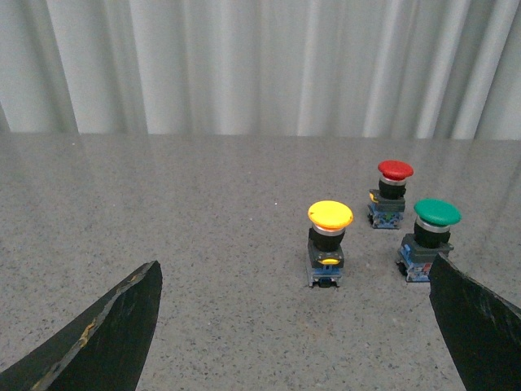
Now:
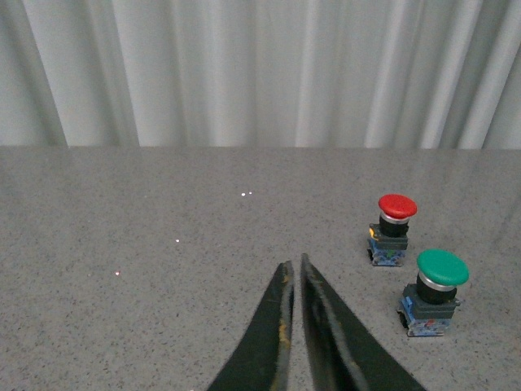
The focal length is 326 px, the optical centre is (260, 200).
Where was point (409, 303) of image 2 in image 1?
[408, 249]
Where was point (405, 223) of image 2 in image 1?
[403, 185]
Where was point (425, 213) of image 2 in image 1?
[421, 189]
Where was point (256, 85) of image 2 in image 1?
[260, 76]
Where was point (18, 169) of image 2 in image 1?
[32, 152]
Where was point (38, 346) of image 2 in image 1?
[64, 287]
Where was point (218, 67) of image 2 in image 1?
[225, 57]
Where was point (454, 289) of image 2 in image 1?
[448, 232]
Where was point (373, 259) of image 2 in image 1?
[373, 222]
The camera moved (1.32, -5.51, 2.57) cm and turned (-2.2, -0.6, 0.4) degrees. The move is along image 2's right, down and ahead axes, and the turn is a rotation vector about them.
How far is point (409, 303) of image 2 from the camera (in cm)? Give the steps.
Same point in image 1: (408, 249)
Lens distortion: small
Without the rotation = (408, 249) rotated by (2.2, 0.6, -0.4) degrees = (412, 235)
Parallax in y = 235 - 303 = -68 px
Pixels from centre = 235 - 200 = 35 px
Depth = (focal length × move down - pixels from centre × move ahead) / parallax = (326 × (-5.51) - 35 × 2.57) / (-68) = (-1796.26 - 89.95) / (-68) = -1886.21 / (-68) = 27.7 cm
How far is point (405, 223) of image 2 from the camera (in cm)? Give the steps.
Same point in image 1: (403, 185)
Lens distortion: small
Without the rotation = (403, 185) rotated by (2.2, 0.6, -0.4) degrees = (407, 171)
Parallax in y = 171 - 223 = -52 px
Pixels from centre = 171 - 200 = -29 px
Depth = (focal length × move down - pixels from centre × move ahead) / parallax = (326 × (-5.51) - (-29) × 2.57) / (-52) = (-1796.26 - (-74.53)) / (-52) = -1721.73 / (-52) = 33.1 cm
